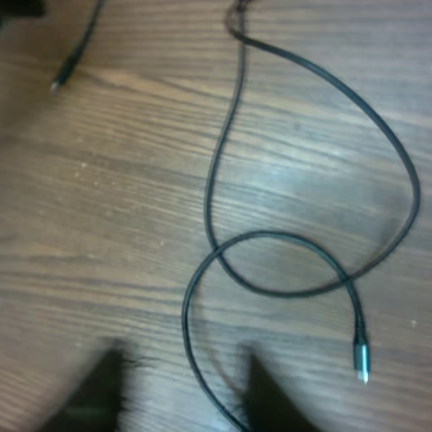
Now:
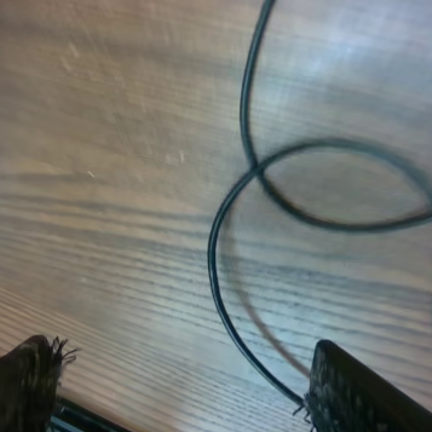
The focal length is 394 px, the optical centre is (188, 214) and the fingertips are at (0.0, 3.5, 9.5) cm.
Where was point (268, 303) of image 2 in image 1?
[229, 357]
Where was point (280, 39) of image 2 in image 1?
[230, 159]
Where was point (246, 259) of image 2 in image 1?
[211, 321]
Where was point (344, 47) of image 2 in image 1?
[274, 166]
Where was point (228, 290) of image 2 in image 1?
[198, 348]
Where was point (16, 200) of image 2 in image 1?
[25, 277]
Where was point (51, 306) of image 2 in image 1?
[48, 371]
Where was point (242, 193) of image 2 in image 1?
[207, 269]
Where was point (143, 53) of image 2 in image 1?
[134, 167]
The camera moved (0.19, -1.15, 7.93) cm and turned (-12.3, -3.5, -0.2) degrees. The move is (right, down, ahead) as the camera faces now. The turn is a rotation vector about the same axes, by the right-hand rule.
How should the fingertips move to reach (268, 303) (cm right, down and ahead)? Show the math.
Same point in image 1: (229, 357)
Lens distortion: small
With the camera's turn undone = (229, 357) rotated by (12.3, 3.5, 0.2) degrees = (250, 268)
Disparity in y = 268 - 303 = -35 px
Pixels from centre = 268 - 214 = 54 px
Depth = (focal length * move down - pixels from centre * move ahead) / disparity = (394 * (-1.15) - 54 * 7.93) / (-35) = (-453.1 - 428.22) / (-35) = -881.32 / (-35) = 25.2 cm
Right of the camera = (x - centre x) * depth / focal length = (268 - 188) * 25.2 / 394 = 5.1 cm
Down from the camera = (y - centre y) * depth / focal length = (303 - 214) * 25.2 / 394 = 5.7 cm
From the fingertips = (right, down, depth) - fingertips = (5.1, 5.7, 25.2) - (0.0, 3.5, 9.5) = (5.1, 2.2, 15.7) cm
Is that point where the fingertips would close? no
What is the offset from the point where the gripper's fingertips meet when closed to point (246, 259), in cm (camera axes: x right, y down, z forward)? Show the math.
Same point in image 1: (211, 321)
Lens distortion: small
With the camera's turn undone = (211, 321) rotated by (12.3, 3.5, 0.2) degrees = (234, 234)
Disparity in y = 234 - 259 = -25 px
Pixels from centre = 234 - 214 = 20 px
Depth = (focal length * move down - pixels from centre * move ahead) / disparity = (394 * (-1.15) - 20 * 7.93) / (-25) = (-453.1 - 158.6) / (-25) = -611.7 / (-25) = 24.5 cm
Right of the camera = (x - centre x) * depth / focal length = (246 - 188) * 24.5 / 394 = 3.6 cm
Down from the camera = (y - centre y) * depth / focal length = (259 - 214) * 24.5 / 394 = 2.8 cm
From the fingertips = (right, down, depth) - fingertips = (3.6, 2.8, 24.5) - (0.0, 3.5, 9.5) = (3.6, -0.7, 15.0) cm
Is that point where the fingertips would close? no
